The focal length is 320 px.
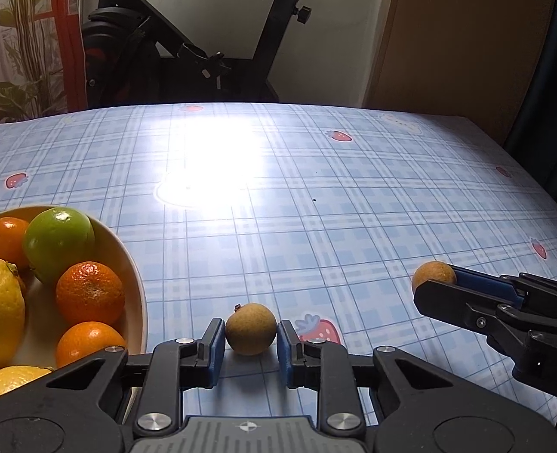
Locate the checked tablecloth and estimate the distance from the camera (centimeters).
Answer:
(299, 200), 25.8 centimeters

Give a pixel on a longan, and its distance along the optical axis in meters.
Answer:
(250, 329), 0.140 meters

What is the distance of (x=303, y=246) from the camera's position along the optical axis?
223 millimetres

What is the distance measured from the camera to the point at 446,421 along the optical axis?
0.175 feet

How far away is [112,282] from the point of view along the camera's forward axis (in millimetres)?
141

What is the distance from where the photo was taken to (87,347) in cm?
10.7

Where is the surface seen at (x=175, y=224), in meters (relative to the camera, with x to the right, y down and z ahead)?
(-0.073, -0.002, 0.219)

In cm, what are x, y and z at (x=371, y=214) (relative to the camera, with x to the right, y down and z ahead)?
(7.8, -1.1, 26.0)

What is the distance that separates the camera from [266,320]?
14.4 cm

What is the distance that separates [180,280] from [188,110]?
24.5cm

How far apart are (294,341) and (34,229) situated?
148 millimetres

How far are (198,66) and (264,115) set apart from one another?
465 mm

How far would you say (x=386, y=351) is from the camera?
0.304 feet

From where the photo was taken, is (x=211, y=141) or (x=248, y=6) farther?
(x=248, y=6)

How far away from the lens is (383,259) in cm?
22.6

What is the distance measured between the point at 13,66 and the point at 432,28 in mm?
955

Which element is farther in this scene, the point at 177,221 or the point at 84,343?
the point at 177,221

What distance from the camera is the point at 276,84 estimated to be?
1.164 metres
